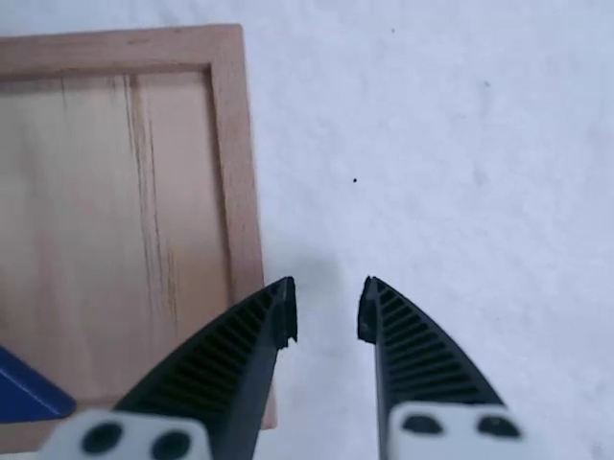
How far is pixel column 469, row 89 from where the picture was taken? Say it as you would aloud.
Five inches
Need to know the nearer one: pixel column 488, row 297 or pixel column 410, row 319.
Pixel column 410, row 319
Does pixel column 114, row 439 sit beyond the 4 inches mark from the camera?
No
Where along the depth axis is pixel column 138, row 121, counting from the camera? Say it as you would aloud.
Five inches
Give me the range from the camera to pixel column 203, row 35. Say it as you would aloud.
Five inches
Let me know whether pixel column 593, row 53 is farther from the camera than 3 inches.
Yes
